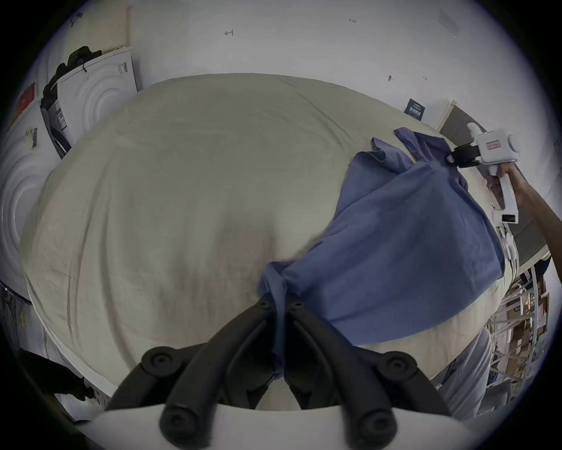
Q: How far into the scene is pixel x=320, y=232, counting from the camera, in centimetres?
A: About 15 cm.
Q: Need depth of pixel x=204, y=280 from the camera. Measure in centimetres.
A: About 11 cm.
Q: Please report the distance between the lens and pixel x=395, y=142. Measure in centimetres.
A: About 29 cm.
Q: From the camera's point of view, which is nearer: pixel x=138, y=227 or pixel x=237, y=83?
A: Pixel x=138, y=227.
